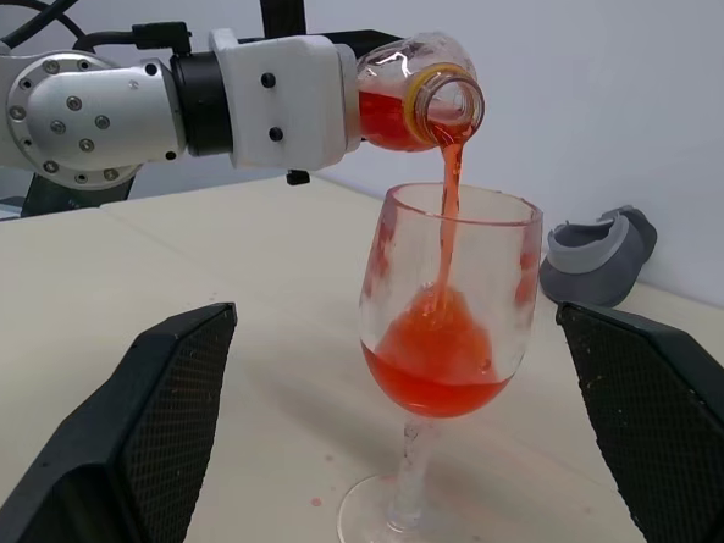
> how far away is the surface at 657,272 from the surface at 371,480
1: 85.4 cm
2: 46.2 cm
2
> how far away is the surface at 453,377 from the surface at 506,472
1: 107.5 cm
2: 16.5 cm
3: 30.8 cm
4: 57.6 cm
2
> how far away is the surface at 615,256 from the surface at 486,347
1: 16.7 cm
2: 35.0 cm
2
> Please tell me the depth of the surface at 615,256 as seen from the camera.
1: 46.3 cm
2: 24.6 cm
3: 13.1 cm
1
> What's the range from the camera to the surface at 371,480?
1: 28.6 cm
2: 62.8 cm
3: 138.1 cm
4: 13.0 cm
1
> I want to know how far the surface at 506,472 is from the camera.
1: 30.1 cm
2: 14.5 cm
1
